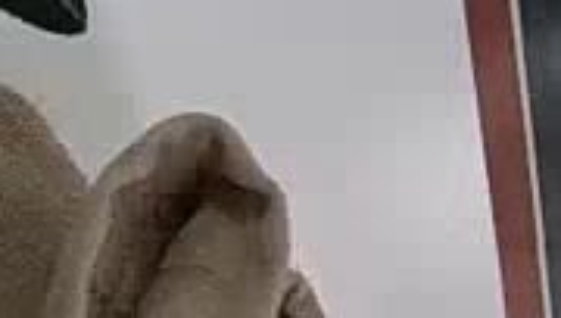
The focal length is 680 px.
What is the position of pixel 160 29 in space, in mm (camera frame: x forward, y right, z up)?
(321, -53, 58)

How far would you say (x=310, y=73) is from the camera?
1.325 feet

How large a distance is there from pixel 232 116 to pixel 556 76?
3656 millimetres

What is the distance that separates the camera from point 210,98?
1.124 feet

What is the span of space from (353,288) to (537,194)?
3154mm

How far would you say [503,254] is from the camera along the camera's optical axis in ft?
10.04

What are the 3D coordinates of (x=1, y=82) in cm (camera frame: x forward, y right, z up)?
(26.3, -10.1, 2.7)

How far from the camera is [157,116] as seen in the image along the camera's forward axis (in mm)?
318

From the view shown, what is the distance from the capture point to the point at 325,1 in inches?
16.50

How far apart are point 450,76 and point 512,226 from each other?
9.163ft

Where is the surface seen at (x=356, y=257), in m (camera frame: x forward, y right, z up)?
(0.434, 0.050, -0.064)

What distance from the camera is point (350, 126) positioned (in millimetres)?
433

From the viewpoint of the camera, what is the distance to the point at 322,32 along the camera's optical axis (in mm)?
414

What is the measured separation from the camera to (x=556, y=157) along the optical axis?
3.58 m

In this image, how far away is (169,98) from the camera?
1.062ft

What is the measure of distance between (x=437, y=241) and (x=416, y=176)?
0.198 feet

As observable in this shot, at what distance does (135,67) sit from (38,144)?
0.203 feet

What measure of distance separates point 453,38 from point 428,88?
0.06m
